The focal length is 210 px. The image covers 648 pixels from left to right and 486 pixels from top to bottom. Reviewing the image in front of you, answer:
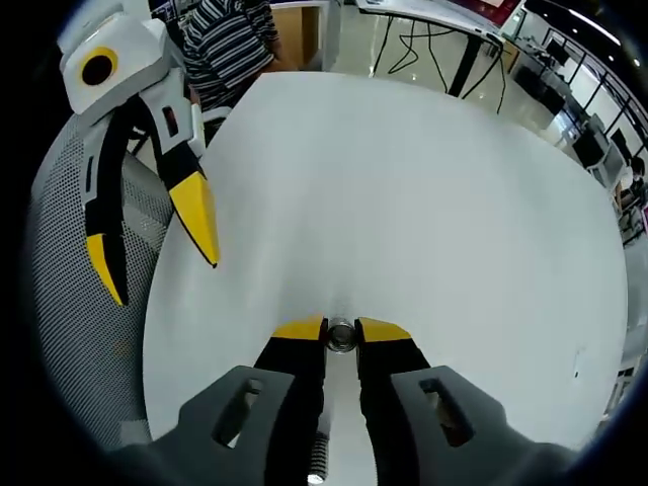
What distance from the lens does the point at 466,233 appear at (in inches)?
7.50

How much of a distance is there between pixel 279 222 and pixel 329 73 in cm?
31.2

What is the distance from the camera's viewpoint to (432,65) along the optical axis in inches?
50.24

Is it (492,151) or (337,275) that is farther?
(492,151)

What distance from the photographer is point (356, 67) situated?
161.4 centimetres

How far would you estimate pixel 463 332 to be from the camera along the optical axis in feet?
0.49

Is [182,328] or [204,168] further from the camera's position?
[204,168]

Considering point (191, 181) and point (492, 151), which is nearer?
point (191, 181)

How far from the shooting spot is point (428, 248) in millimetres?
182

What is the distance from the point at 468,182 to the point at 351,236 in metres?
0.17

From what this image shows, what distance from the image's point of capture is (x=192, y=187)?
0.09 meters

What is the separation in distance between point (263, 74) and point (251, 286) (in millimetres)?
395

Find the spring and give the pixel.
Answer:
(342,336)

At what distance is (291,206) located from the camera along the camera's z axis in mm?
195

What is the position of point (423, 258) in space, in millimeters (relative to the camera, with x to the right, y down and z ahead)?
(82, 21, 178)

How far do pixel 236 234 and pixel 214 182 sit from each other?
7.5cm

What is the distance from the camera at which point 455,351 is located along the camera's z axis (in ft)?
0.47

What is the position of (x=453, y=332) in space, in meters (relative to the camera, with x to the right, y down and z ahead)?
(0.105, 0.084, 0.149)
